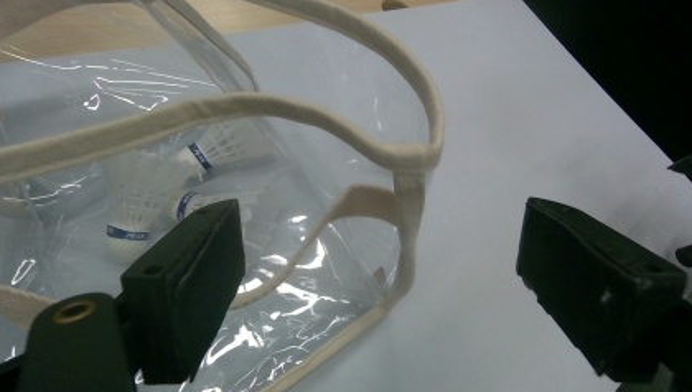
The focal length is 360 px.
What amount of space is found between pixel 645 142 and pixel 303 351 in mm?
577

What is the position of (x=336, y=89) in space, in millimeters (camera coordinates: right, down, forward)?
(-10, -117, 394)

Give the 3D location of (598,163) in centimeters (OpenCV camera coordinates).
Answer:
(34.0, -4.3, 47.7)

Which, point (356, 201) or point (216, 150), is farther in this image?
point (216, 150)

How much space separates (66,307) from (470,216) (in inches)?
14.14

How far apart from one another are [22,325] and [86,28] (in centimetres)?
27.6

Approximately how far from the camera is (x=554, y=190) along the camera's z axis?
42.9 centimetres

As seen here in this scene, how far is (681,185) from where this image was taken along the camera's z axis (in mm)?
505

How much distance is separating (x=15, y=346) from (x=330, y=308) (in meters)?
0.20

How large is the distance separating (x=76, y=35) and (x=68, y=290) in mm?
244

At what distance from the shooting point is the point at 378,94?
1.345 ft

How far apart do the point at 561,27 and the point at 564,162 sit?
40.1 centimetres

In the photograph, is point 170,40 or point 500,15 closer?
point 170,40

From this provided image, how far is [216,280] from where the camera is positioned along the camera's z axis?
81mm

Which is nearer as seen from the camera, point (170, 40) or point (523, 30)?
point (170, 40)

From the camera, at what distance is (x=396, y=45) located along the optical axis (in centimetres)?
14.1

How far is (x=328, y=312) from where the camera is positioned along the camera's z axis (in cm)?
28.7

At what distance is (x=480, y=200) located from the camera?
1.272 feet

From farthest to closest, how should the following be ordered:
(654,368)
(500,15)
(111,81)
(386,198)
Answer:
(500,15), (111,81), (386,198), (654,368)

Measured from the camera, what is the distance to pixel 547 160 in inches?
17.70

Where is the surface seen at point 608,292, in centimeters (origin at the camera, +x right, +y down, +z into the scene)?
(5.0, 1.8, 6.7)

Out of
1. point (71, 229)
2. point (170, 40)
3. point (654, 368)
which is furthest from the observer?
point (170, 40)

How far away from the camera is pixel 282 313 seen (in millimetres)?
277
